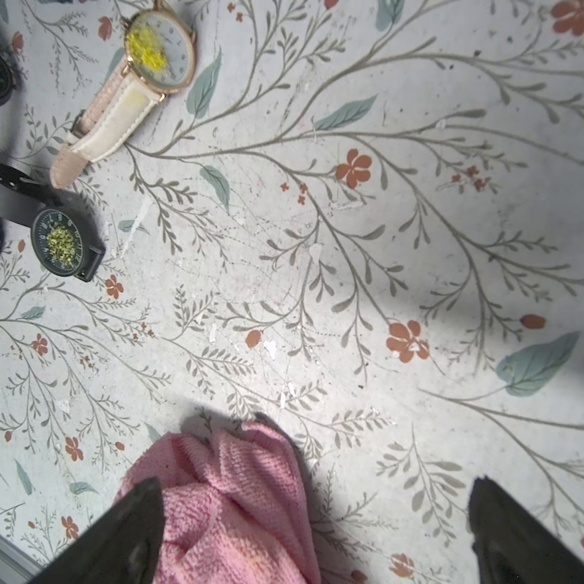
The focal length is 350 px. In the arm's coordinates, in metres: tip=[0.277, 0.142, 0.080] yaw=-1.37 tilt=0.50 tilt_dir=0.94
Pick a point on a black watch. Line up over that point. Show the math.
Black watch: pixel (69, 250)
Going straight down, the gripper lands at: (377, 401)
Error right in the image ~ -0.189 m
Error up in the image ~ 0.068 m
Image right, in the arm's axes = (cos(yaw), sin(yaw)) = (cos(-1.37), sin(-1.37)) = (0.199, -0.980)
Image up, in the arm's axes = (-sin(yaw), cos(yaw)) = (0.980, 0.199)
Move = error right * image right + error up * image up = -0.189 * (0.199, -0.980) + 0.068 * (0.980, 0.199) = (0.029, 0.199) m
Goal = tip + move = (0.277, 0.142) + (0.029, 0.199) = (0.306, 0.341) m
Distance to move = sqrt(0.029**2 + 0.199**2) = 0.201 m
Lined up before the move (within 0.02 m)? 0.201 >= 0.02, so no
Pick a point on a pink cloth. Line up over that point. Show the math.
Pink cloth: pixel (236, 553)
Going straight down, the gripper lands at: (377, 401)
Error right in the image ~ -0.055 m
Error up in the image ~ -0.060 m
Image right, in the arm's axes = (cos(yaw), sin(yaw)) = (cos(-1.37), sin(-1.37)) = (0.199, -0.980)
Image up, in the arm's axes = (-sin(yaw), cos(yaw)) = (0.980, 0.199)
Move = error right * image right + error up * image up = -0.055 * (0.199, -0.980) + (-0.060) * (0.980, 0.199) = (-0.070, 0.042) m
Goal = tip + move = (0.277, 0.142) + (-0.070, 0.042) = (0.207, 0.184) m
Distance to move = sqrt((-0.070)**2 + 0.042**2) = 0.082 m
Lined up before the move (within 0.02 m)? 0.082 >= 0.02, so no
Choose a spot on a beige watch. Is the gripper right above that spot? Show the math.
Beige watch: pixel (154, 73)
Going straight down, the gripper lands at: (377, 401)
Error right in the image ~ -0.108 m
Error up in the image ~ 0.146 m
Image right, in the arm's axes = (cos(yaw), sin(yaw)) = (cos(-1.37), sin(-1.37)) = (0.199, -0.980)
Image up, in the arm's axes = (-sin(yaw), cos(yaw)) = (0.980, 0.199)
Move = error right * image right + error up * image up = -0.108 * (0.199, -0.980) + 0.146 * (0.980, 0.199) = (0.122, 0.135) m
Goal = tip + move = (0.277, 0.142) + (0.122, 0.135) = (0.399, 0.277) m
Distance to move = sqrt(0.122**2 + 0.135**2) = 0.182 m
Lined up (within 0.02 m)? 0.182 >= 0.02, so no
